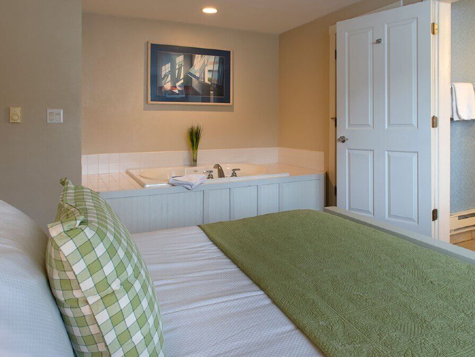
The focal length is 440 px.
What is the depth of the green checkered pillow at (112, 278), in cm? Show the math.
Edge pixels: (61, 178), (128, 356)
Actual size ≈ 35.8 cm
Size in pixels = √((128 − 61)² + (356 − 178)²) = 190 px
Depth = focal length × actual size ÷ size in pixels = 440 × 35.8 ÷ 190 = 82.9 cm
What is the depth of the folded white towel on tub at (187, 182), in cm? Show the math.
Edge pixels: (168, 183), (207, 177)
Actual size ≈ 30.7 cm
Size in pixels = √((207 − 168)² + (183 − 177)²) = 39 px
Depth = focal length × actual size ÷ size in pixels = 440 × 30.7 ÷ 39 = 346.4 cm
